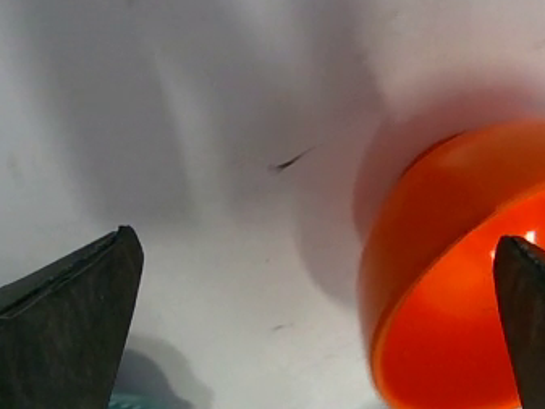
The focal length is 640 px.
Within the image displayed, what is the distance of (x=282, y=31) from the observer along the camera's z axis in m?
0.168

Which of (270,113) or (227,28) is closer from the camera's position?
(227,28)

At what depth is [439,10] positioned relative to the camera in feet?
0.575

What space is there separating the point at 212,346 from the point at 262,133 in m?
0.095

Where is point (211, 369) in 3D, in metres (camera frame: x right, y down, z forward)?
(-0.023, 0.064, 0.253)

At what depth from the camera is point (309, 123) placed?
0.190 m

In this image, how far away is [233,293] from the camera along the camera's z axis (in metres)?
0.229

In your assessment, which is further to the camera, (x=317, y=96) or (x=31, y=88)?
(x=317, y=96)

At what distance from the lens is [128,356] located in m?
0.235

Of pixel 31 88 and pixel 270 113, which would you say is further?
pixel 270 113

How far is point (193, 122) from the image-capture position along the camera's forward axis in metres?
0.179

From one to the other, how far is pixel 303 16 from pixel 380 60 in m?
0.029

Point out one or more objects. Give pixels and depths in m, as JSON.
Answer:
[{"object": "bowl", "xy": [447, 325], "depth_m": 0.222}]

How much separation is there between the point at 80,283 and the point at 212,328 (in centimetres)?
12.1

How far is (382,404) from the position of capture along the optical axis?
12.12 inches

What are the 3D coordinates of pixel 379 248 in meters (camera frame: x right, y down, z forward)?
(0.031, 0.012, 0.181)

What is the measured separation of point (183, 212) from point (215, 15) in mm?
65

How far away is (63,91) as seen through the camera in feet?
0.537
